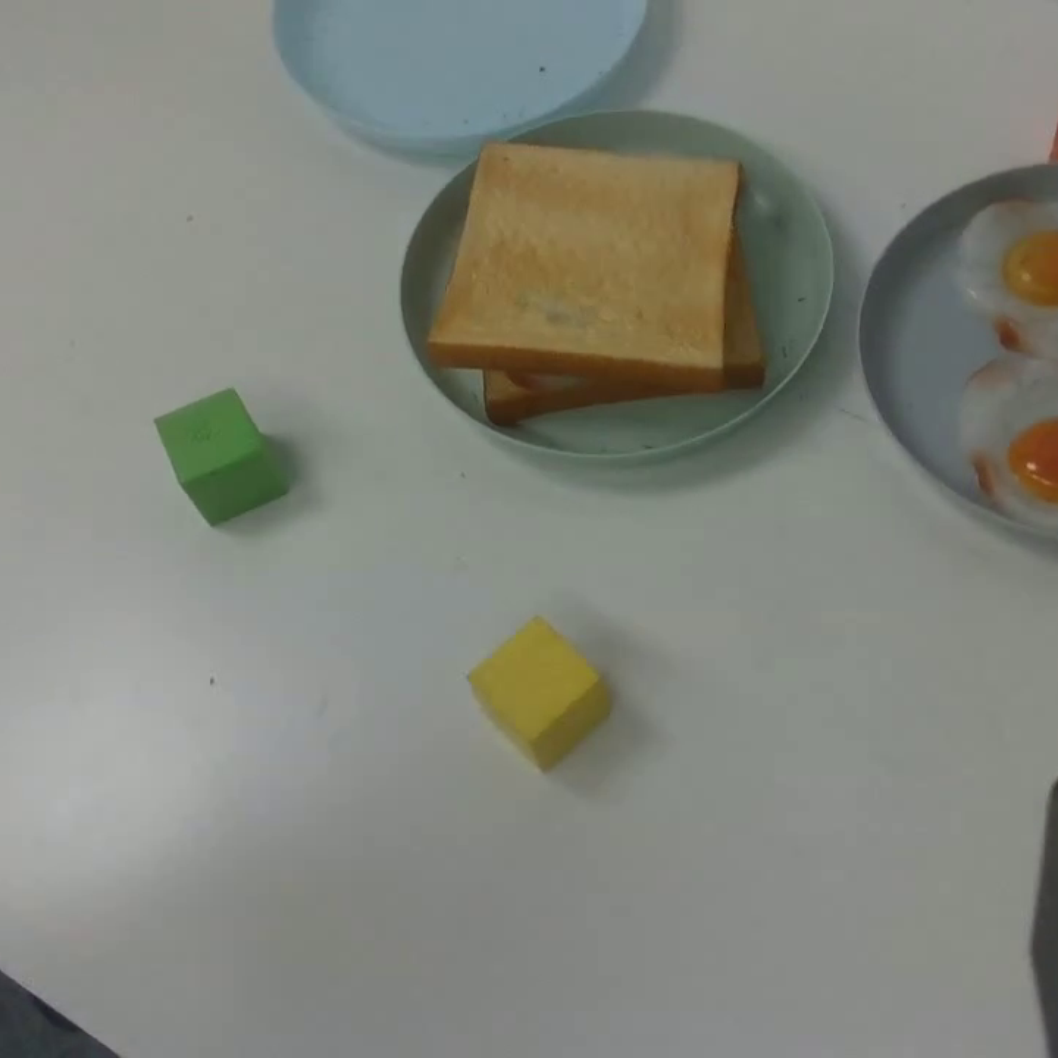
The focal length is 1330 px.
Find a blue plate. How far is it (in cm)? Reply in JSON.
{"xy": [432, 75], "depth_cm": 65.7}
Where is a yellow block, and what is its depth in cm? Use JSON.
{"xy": [537, 685], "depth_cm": 46.8}
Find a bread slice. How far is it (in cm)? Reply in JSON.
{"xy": [582, 296], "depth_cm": 52.8}
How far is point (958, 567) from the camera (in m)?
0.51
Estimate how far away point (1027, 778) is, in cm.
47.3
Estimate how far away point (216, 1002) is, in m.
0.46
